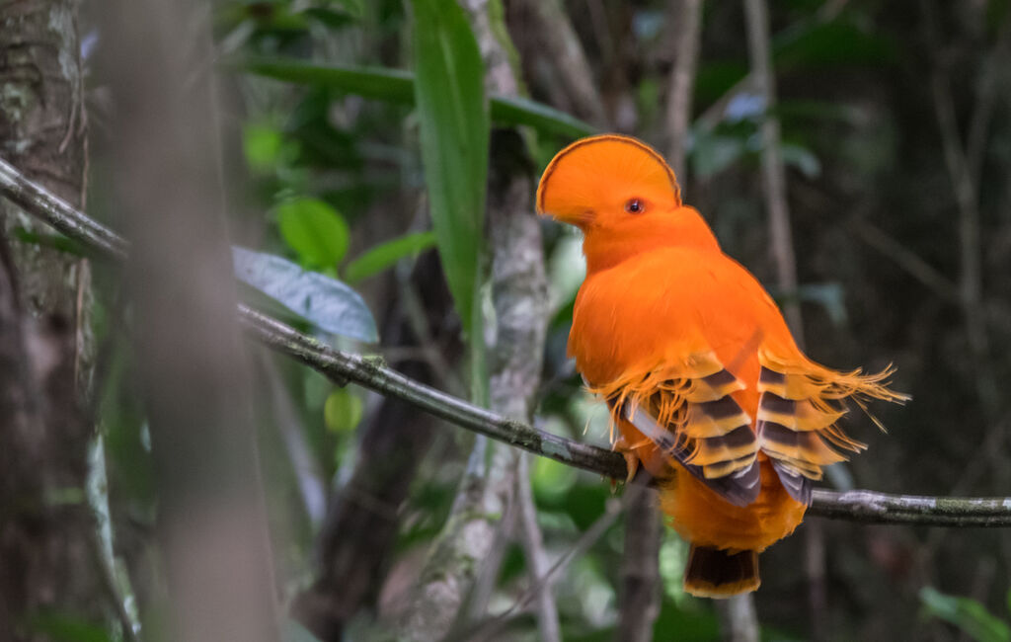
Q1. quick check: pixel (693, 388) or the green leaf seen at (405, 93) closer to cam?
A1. Looks like pixel (693, 388).

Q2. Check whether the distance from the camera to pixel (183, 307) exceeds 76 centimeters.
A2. No.

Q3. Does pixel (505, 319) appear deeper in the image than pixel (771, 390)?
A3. Yes.

